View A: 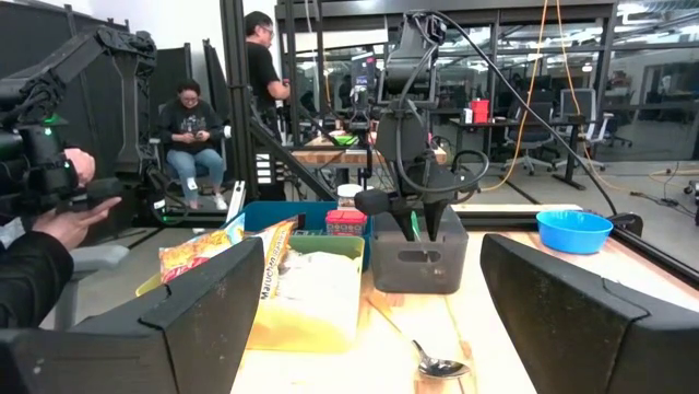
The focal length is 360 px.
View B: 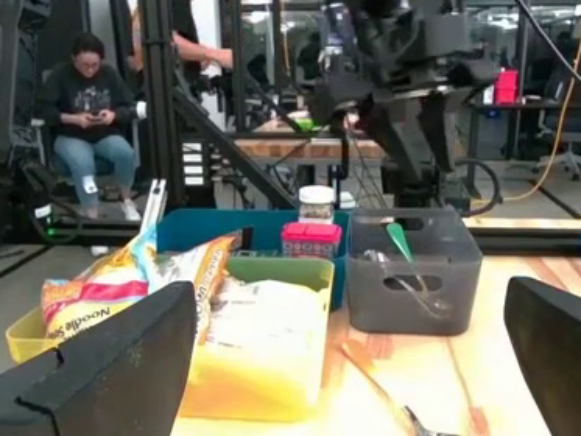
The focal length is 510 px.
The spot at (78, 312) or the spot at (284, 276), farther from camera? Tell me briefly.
The spot at (284, 276).

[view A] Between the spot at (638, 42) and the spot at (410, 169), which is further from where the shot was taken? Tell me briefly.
Probably the spot at (638, 42).

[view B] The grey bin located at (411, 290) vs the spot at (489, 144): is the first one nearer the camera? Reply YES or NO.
YES.

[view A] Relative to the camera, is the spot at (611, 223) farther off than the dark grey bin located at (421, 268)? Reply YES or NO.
YES.

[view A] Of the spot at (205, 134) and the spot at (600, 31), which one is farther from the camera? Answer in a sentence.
The spot at (600, 31) is the more distant one.

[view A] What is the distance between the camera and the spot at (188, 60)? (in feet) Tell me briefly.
Roughly 11.5 feet from the viewpoint.

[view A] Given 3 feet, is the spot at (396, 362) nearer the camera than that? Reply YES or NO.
YES.

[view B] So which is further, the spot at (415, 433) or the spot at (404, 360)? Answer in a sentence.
My answer is the spot at (404, 360).

